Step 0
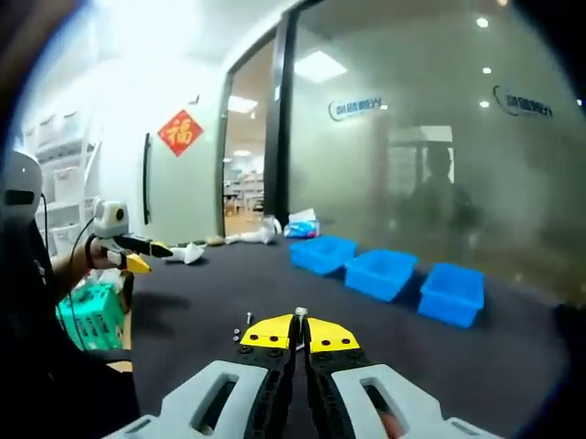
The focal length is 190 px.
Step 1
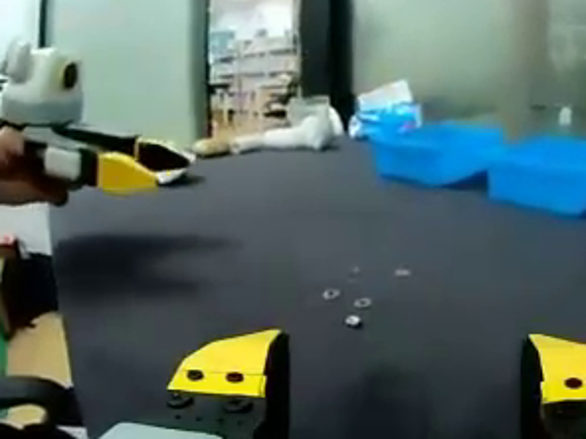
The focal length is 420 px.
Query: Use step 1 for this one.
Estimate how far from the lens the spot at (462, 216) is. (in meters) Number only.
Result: 0.381
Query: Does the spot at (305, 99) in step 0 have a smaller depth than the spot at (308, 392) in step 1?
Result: nope
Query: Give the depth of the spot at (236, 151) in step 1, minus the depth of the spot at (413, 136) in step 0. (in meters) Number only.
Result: 0.263
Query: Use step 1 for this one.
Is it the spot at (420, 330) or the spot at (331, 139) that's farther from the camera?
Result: spot at (331, 139)
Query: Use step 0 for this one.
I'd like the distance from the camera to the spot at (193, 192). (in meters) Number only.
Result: 1.518
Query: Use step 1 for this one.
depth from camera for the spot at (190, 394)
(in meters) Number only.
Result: 0.087
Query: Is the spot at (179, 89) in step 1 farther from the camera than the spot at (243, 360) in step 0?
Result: yep
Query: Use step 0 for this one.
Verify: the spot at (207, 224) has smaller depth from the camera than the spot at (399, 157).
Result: nope
